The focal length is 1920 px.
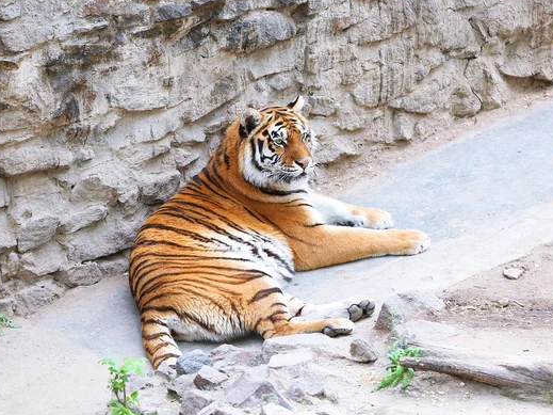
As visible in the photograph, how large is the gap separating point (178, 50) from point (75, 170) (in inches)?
43.9

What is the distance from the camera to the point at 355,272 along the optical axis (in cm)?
1151

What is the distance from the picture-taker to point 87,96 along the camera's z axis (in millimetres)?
10998

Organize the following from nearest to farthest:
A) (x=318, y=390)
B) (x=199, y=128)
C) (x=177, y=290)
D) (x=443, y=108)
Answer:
(x=318, y=390) → (x=177, y=290) → (x=199, y=128) → (x=443, y=108)

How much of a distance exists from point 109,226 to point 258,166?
39.3 inches

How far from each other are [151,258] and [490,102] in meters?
5.33

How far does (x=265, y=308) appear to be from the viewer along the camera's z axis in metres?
10.3

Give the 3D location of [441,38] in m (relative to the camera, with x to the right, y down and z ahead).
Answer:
(1.26, -1.29, 14.68)

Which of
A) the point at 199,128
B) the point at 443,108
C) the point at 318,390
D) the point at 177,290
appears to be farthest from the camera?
the point at 443,108

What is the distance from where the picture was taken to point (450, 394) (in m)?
7.58

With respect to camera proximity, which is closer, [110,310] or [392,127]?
[110,310]

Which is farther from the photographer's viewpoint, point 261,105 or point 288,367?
point 261,105

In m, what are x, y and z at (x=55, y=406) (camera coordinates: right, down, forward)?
(-1.04, 0.94, 9.07)

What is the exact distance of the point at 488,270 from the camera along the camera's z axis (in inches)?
415

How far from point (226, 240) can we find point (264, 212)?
0.64 meters

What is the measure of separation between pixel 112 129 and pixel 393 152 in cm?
368

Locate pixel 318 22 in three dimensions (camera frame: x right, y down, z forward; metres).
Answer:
(0.29, -1.27, 13.28)

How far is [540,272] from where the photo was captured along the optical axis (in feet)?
34.0

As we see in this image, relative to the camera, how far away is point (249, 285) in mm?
10547

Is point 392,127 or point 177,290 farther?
point 392,127

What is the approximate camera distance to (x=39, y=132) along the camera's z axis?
10779 mm

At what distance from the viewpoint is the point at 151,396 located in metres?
7.82

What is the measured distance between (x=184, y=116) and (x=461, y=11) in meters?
3.58
